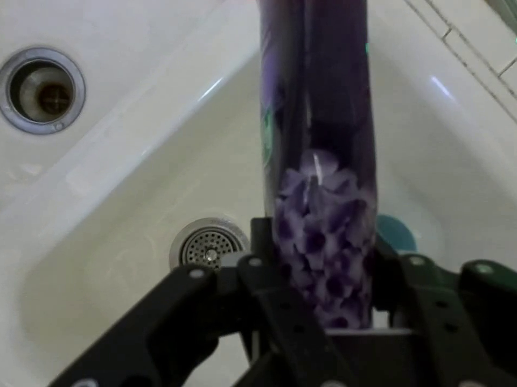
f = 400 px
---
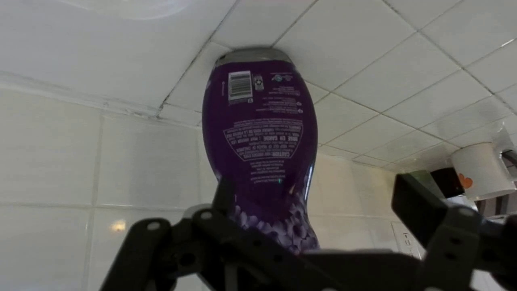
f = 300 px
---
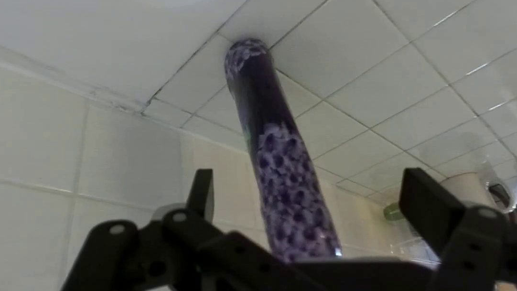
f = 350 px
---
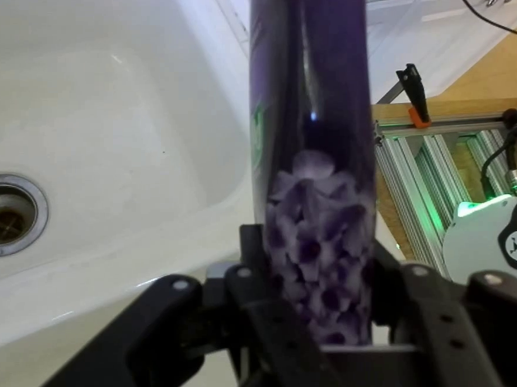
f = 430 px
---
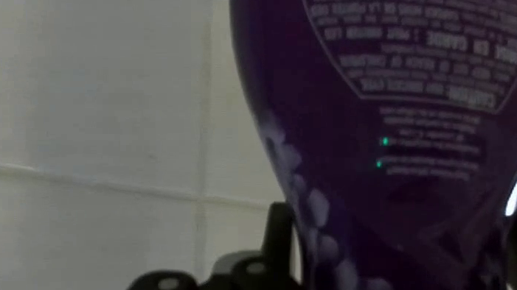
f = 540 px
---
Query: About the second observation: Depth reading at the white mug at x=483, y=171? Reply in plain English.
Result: Close to 58.1cm.
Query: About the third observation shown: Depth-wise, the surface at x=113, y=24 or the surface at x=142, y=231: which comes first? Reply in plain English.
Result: Going with the surface at x=142, y=231.
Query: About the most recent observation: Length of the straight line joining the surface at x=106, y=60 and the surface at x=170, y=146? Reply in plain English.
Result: 4.8cm
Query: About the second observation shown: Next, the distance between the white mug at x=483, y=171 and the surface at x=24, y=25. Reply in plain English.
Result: Somewhere around 72.7cm.
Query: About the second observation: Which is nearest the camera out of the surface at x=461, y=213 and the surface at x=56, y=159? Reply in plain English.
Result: That's the surface at x=461, y=213.
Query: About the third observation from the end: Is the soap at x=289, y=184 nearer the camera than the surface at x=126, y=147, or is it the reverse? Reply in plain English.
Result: I'd say the soap at x=289, y=184.
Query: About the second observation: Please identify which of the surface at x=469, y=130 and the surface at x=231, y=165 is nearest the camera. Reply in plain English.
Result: The surface at x=231, y=165.
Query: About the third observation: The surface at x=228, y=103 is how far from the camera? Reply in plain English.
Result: The depth is 41.0cm.
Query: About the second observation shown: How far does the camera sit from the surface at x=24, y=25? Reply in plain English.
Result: Somewhere near 23.7cm.
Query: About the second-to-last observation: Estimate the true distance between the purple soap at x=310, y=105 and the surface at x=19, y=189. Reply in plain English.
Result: Straight line: 53.2cm.
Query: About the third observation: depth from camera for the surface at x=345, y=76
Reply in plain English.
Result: Depth: 40.3cm.
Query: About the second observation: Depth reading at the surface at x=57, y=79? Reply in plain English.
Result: About 28.9cm.
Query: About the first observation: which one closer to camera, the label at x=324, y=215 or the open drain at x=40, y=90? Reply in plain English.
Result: That's the label.
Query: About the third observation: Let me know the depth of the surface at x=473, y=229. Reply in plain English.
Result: 10.8cm, roughly.
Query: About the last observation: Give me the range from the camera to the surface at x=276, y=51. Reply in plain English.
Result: Looks like 13.9cm.
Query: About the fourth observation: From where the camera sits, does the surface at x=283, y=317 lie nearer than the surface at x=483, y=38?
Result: Yes
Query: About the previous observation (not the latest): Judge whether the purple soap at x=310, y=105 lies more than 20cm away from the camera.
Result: No
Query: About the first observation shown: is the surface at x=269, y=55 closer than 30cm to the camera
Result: Yes
